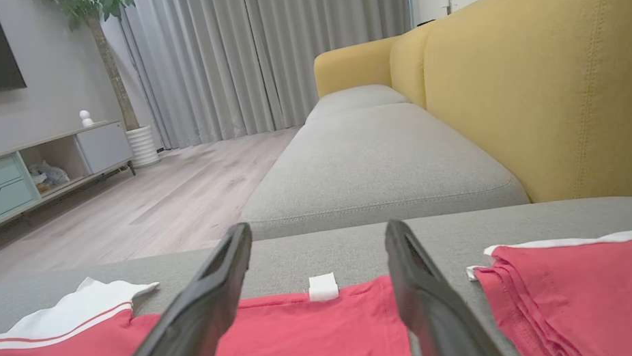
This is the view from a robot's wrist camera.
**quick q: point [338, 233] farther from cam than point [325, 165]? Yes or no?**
no

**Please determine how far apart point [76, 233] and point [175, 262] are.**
Between point [76, 233] and point [175, 262], the distance is 1.79 meters.

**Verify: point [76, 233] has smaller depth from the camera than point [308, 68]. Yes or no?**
yes

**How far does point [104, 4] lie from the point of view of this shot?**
The z-distance from the camera to point [104, 4] is 2.86 meters.

